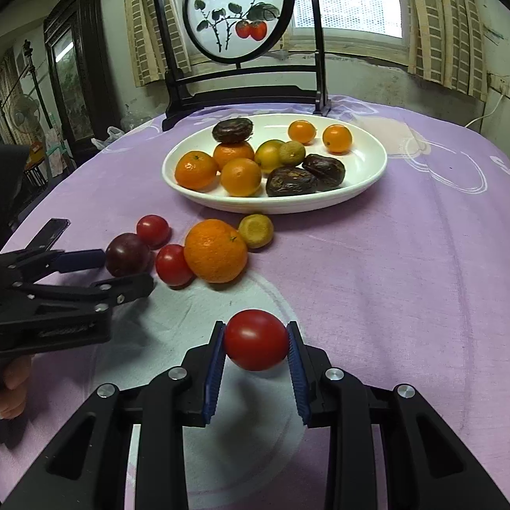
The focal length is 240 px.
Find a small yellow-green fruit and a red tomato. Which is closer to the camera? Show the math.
Small yellow-green fruit: at (255, 230), depth: about 17.5 cm
Red tomato: at (255, 339), depth: about 10.2 cm
Comparison: 10.2 < 17.5
Answer: red tomato
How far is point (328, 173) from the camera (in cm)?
19.6
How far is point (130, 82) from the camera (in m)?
1.025
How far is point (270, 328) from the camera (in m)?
0.106
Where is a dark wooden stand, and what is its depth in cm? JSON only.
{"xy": [244, 90], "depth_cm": 41.8}
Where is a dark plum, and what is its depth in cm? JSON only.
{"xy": [127, 254], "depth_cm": 16.7}
